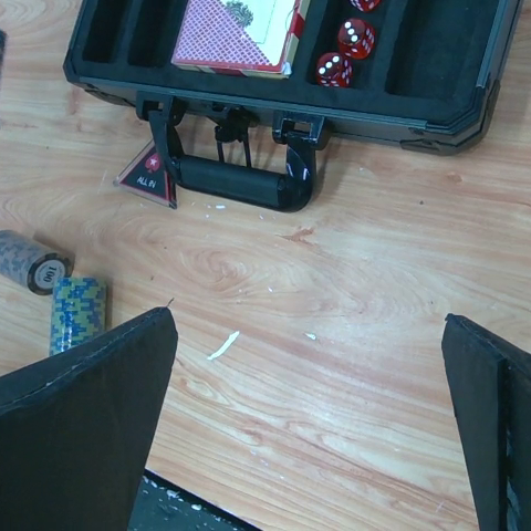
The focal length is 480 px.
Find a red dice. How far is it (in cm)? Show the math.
Pixel: (335, 66)
Edges: (316, 70), (352, 70)
Size in the image = 352 − 316 = 36 px
Physical size ≈ 2.2 cm
Depth = focal length × physical size / size in the image = 480 × 2.2 / 36 = 29.3 cm
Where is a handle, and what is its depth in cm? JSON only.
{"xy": [273, 190], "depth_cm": 32.4}
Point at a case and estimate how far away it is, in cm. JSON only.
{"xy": [419, 99], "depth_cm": 26.4}
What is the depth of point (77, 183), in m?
0.433
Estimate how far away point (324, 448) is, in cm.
31.3
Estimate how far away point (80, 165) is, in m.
0.435
